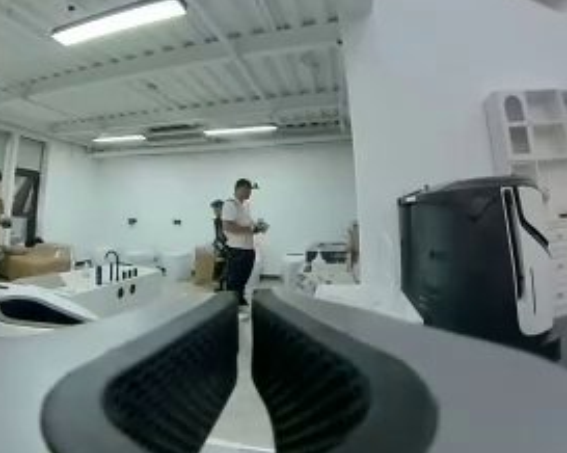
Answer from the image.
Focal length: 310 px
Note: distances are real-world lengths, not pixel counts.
Report the point-to-point distance between the spot at pixel x=181, y=279 and the spot at pixel x=412, y=40. Answer: roughly 4.8 meters
I'd like to know which is nearer the camera: the spot at pixel x=393, y=25 or the spot at pixel x=364, y=250. Answer: The spot at pixel x=364, y=250 is closer to the camera.
What's the depth of the spot at pixel x=322, y=204 in this frame? Answer: The spot at pixel x=322, y=204 sits about 5.0 meters away.
what depth is the spot at pixel x=412, y=40 at Answer: That's 2.5 meters.
Ranking the spot at pixel x=181, y=279 and the spot at pixel x=248, y=61 by distance from the camera, which comes out farther? Answer: I'd go with the spot at pixel x=181, y=279.
Estimate how far from the lens the spot at pixel x=48, y=190 is. Answer: Roughly 4.6 meters.
distance from the spot at pixel x=248, y=61 to the spot at pixel x=393, y=25? Answer: Close to 1.5 meters.
Now find how far the spot at pixel x=364, y=250 is from the spot at pixel x=48, y=190. Answer: Estimated: 5.2 meters.
